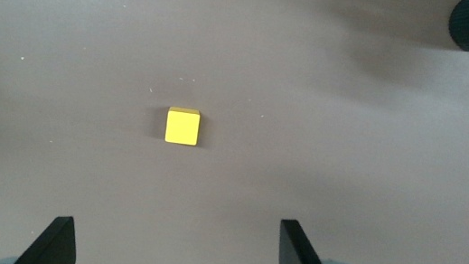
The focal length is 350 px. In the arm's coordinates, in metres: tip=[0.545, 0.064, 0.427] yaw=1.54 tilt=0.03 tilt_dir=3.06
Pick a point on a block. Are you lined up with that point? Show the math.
Block: pixel (182, 128)
Spot straight below the gripper: (194, 116)
Error right in the image ≈ -0.019 m
Error up in the image ≈ -0.019 m
Image right, in the arm's axes = (cos(yaw), sin(yaw)) = (cos(1.54), sin(1.54)) = (0.031, 1.000)
Image up, in the arm's axes = (-sin(yaw), cos(yaw)) = (-1.000, 0.031)
Move = error right × image right + error up × image up = -0.019 × (0.031, 1.000) + (-0.019) × (-1.000, 0.031) = (0.018, -0.020) m
Target = tip + move = (0.545, 0.064) + (0.018, -0.020) = (0.563, 0.044) m
Length of the move = √(0.018² + (-0.020)²) = 0.027 m
Lined up (within 0.02 m)? 0.027 ≥ 0.02, so no
